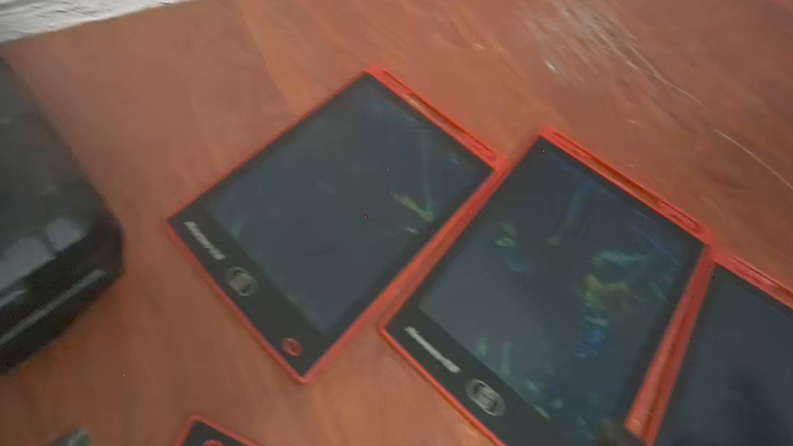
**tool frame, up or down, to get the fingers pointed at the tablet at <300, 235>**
down

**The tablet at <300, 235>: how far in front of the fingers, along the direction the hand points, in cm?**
22.3

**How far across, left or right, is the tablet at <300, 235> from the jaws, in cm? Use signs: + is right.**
-3.3

